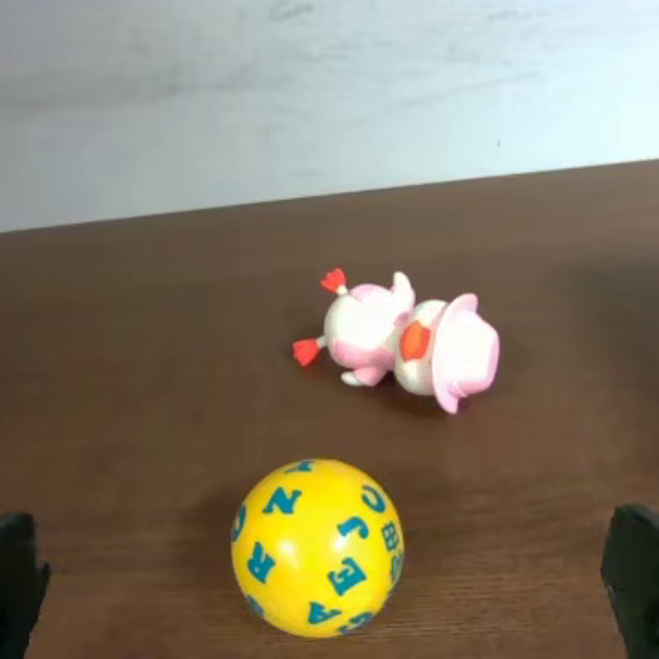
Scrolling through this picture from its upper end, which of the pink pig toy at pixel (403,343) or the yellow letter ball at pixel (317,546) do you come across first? the pink pig toy
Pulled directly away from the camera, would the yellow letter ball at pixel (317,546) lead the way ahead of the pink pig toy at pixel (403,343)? no
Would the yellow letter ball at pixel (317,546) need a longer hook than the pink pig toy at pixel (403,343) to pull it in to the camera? no
